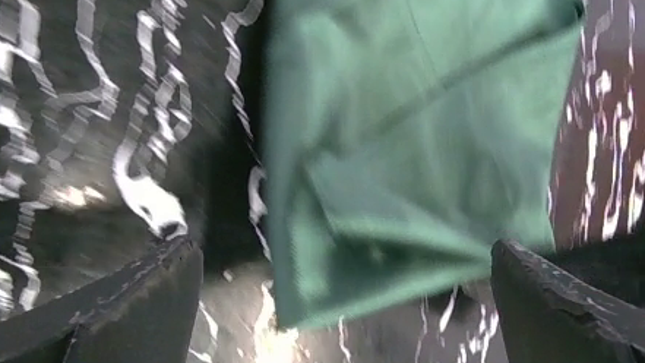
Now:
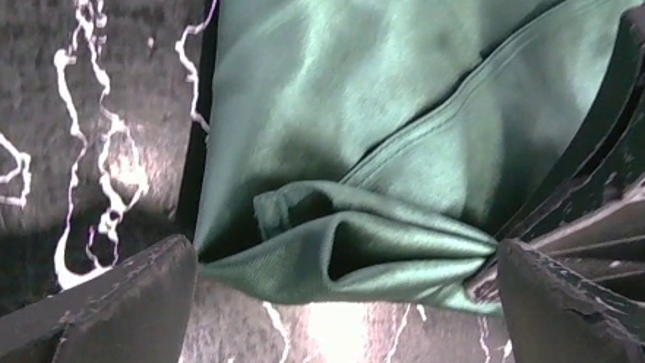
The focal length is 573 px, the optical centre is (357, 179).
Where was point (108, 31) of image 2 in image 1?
[186, 10]
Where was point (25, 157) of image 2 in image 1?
[114, 86]
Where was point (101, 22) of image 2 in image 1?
[184, 4]
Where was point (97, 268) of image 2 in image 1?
[147, 178]
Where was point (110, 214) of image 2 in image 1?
[162, 140]
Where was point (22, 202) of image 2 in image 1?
[105, 117]
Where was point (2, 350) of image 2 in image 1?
on the gripper
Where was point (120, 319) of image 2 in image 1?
on the gripper
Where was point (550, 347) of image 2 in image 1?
on the gripper
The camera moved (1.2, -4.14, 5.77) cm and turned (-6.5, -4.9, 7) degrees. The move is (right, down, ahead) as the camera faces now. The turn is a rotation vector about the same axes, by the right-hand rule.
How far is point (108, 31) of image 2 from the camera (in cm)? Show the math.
Match in image 1: (186, 10)
Lens distortion: small
Corrected for the turn = (186, 10) rotated by (6.5, 4.9, -7) degrees = (209, -38)
Parallax in x = 209 − 108 = 101 px
Pixels from centre = 209 − 357 = -148 px
Depth = (focal length × move right − pixels from centre × move ahead) ÷ parallax = (573 × 1.2 − (-148) × 5.77) ÷ 101 = (687.6 − (-853.96)) ÷ 101 = 1541.56 ÷ 101 = 15.3 cm
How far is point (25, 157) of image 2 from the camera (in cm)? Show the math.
Match in image 1: (114, 86)
Lens distortion: small
Corrected for the turn = (114, 86) rotated by (6.5, 4.9, -7) degrees = (152, 50)
Parallax in x = 152 − 25 = 127 px
Pixels from centre = 152 − 357 = -205 px
Depth = (focal length × move right − pixels from centre × move ahead) ÷ parallax = (573 × 1.2 − (-205) × 5.77) ÷ 127 = (687.6 − (-1182.85)) ÷ 127 = 1870.45 ÷ 127 = 14.7 cm
